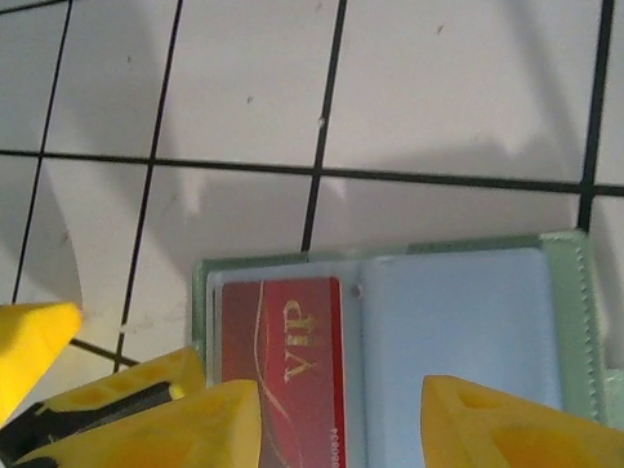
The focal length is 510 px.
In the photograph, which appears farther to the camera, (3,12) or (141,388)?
(3,12)

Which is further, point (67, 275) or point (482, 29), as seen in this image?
point (67, 275)

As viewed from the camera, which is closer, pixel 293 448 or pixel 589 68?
pixel 589 68

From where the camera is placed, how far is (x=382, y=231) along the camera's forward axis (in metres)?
0.191

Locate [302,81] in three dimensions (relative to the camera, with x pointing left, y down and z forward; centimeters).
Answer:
(0.4, -6.5, 21.7)

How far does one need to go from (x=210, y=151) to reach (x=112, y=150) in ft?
0.235

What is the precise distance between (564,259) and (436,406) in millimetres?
99

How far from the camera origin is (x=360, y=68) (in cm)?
20.2

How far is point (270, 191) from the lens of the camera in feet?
0.721

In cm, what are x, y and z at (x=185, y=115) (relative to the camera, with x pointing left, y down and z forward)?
(6.3, -5.9, 25.2)

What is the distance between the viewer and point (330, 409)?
7.18 inches

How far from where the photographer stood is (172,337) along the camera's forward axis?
0.790 ft

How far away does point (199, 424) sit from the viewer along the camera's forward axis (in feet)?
0.243

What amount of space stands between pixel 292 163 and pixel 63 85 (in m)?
0.182

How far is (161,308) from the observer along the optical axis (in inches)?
9.70

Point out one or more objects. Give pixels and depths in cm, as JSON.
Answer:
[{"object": "dark red VIP card", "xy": [282, 373], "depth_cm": 19.3}]

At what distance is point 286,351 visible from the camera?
0.193 meters

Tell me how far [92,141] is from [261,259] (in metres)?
0.139
